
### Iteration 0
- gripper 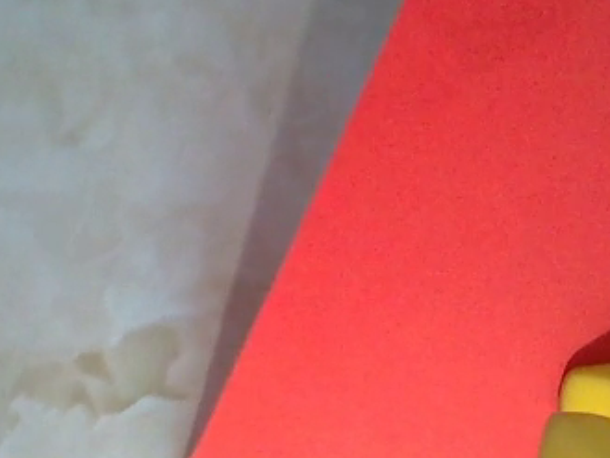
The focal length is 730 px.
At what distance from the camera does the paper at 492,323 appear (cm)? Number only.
21.2

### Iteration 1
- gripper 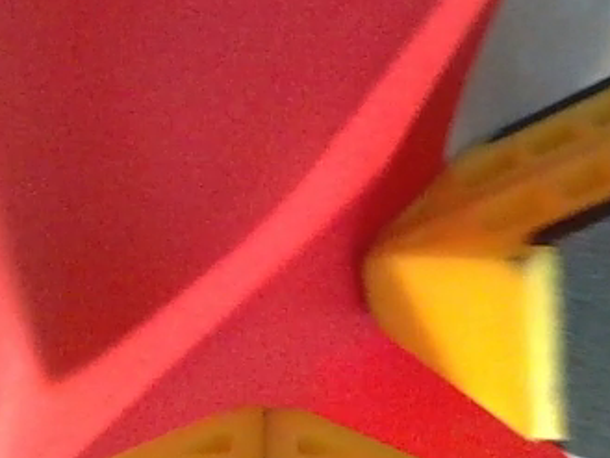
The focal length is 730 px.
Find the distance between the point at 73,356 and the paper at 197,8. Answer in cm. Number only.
5.3
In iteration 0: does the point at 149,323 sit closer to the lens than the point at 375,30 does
Yes.
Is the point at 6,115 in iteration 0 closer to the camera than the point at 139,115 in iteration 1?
No.

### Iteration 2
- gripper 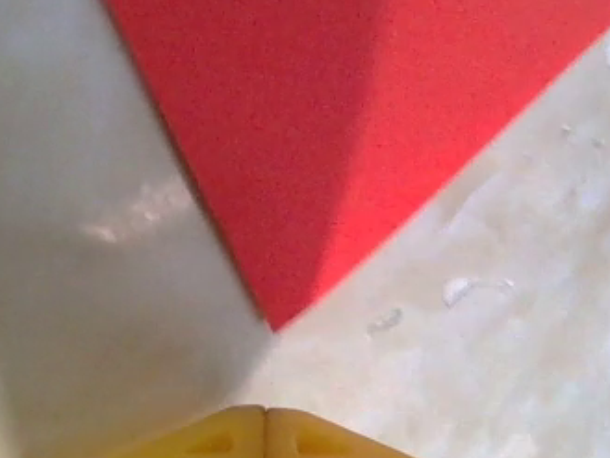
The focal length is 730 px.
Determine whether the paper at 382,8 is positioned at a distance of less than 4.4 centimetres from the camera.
No.
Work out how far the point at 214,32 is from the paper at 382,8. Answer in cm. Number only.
2.6
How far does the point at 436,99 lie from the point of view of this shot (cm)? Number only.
10.6
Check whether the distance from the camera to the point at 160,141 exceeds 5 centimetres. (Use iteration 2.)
Yes.
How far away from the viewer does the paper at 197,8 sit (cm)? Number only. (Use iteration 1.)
10.4
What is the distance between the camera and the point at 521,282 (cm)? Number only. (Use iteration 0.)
20.9
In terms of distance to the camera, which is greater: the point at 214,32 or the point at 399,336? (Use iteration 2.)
point at 399,336
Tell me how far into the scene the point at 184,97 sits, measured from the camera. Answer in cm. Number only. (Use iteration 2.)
8.0
